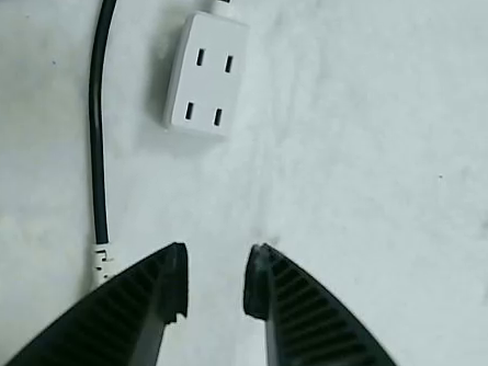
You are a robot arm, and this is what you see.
Can u tell how long the white outlet socket at pixel (204,71) is
Roughly is fine.
Estimated 5 centimetres.

How wide is the white outlet socket at pixel (204,71), for grasping purposes? Roughly is fine.
I'd estimate 3 centimetres.

